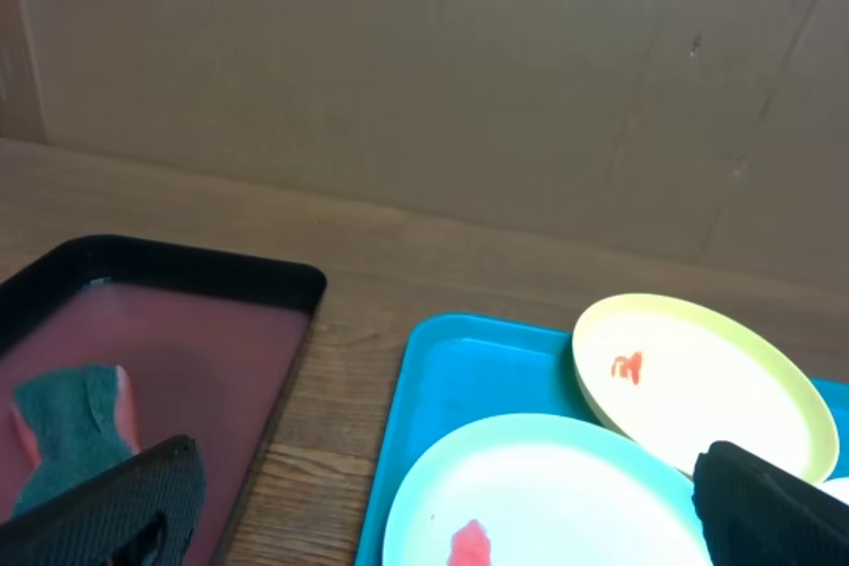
how much sideways and how much vertical for the gripper to target the light blue plate at [573, 500]
Write numbers in words.
right seven centimetres / down seventeen centimetres
Whether the sponge is to the gripper's right. Answer yes or no.
no
What lateral correction lines the TCP up with the yellow-green plate at [689, 384]? Write numbers in words.
right eighteen centimetres
how far ahead of the gripper tips is the yellow-green plate at [689, 384] along its axis
Write numbers in words.
twenty-five centimetres
Is the target, the tray at [486, 368], left or right of where the fingers are?
right
Report the distance the light blue plate at [573, 500] lies ahead of the fingertips along the gripper's heading. Write numbers in words.
thirteen centimetres
Teleop check — nudging the hand 10 centimetres forward, would it still be short of the tray at [486, 368]? Answer yes or no.
yes
